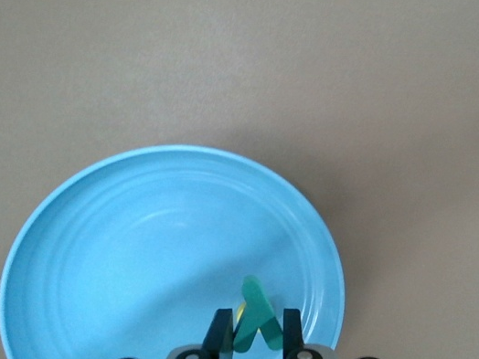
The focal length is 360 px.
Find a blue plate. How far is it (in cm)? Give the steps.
Pixel: (124, 262)
Edges: (0, 291), (327, 231)
Size in the image = √((327 - 0)² + (291 - 231)²) = 332 px
True size ≈ 18.6 cm
Distance = focal length · true size / size in the image = 360 · 18.6 / 332 = 20.2 cm
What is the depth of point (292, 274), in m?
0.231
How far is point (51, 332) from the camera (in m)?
0.209
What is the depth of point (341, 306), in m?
0.220
